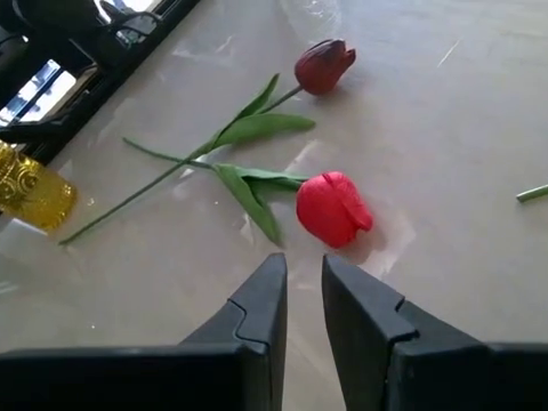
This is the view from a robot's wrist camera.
- the leaf at pixel (257,209) approach-axis distance ahead of gripper: 14.9 centimeters
- the red tulip at pixel (332,212) distance along gripper axis: 9.5 centimeters
- the leaf at pixel (257,209) lateral offset relative to the gripper: left by 2.3 centimeters
- L/R of the red tulip at pixel (332,212) w.r.t. gripper: right
